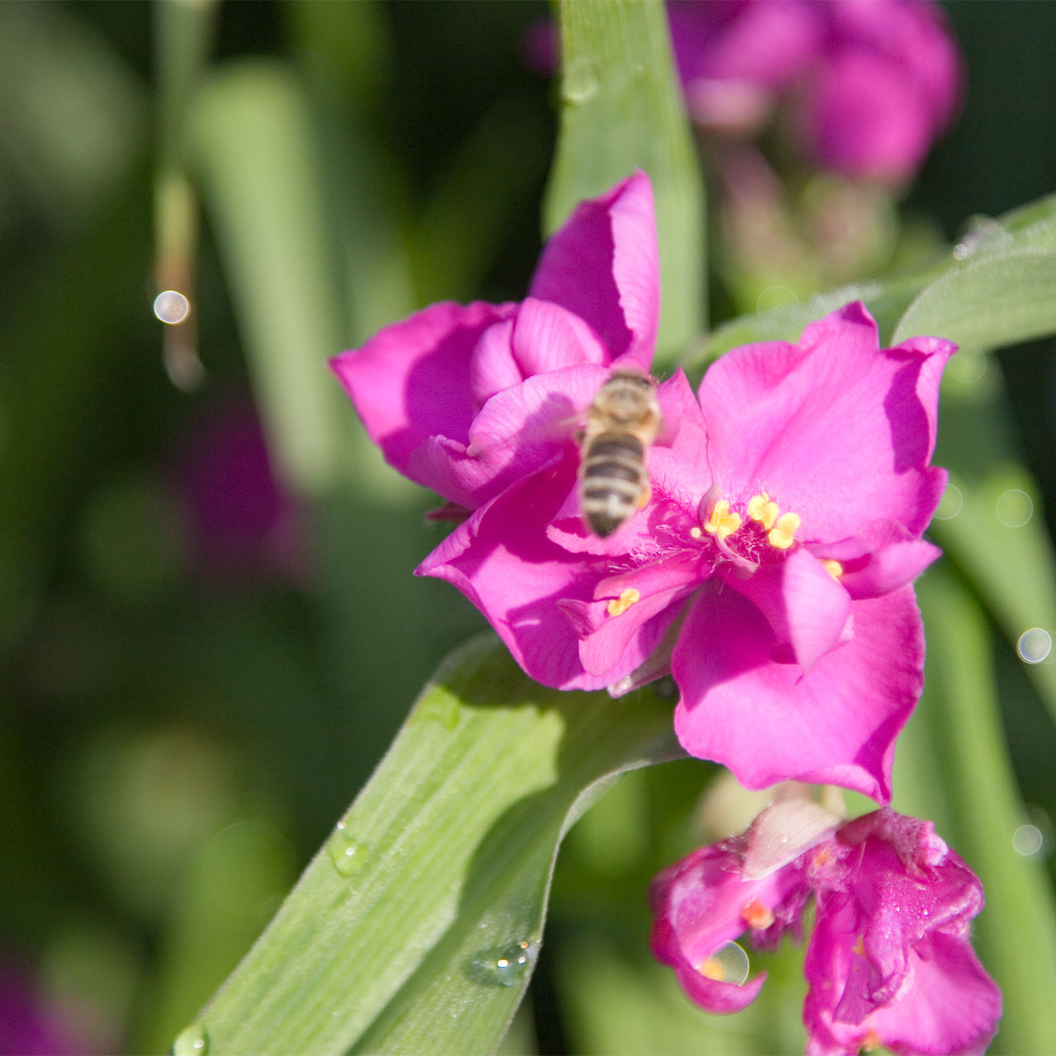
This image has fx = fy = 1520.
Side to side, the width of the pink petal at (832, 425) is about 17 millimeters.
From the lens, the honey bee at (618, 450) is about 103 millimeters away.
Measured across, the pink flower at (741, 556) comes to 34 millimeters.
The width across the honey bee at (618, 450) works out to 4 millimeters.
